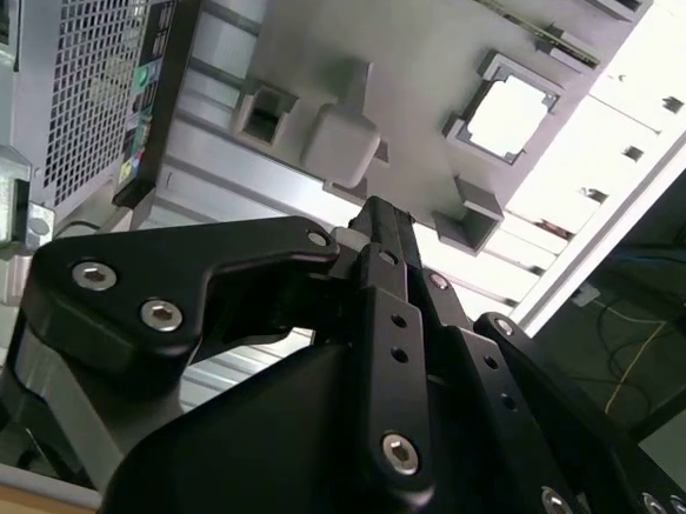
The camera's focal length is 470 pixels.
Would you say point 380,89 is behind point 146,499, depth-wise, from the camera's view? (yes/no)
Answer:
yes
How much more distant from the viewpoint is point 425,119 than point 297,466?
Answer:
about 27 cm
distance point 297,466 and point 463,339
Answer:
about 5 cm
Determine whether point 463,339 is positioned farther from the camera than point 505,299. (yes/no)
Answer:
no
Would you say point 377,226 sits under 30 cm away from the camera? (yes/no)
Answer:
yes
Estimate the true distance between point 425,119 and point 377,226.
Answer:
about 21 cm
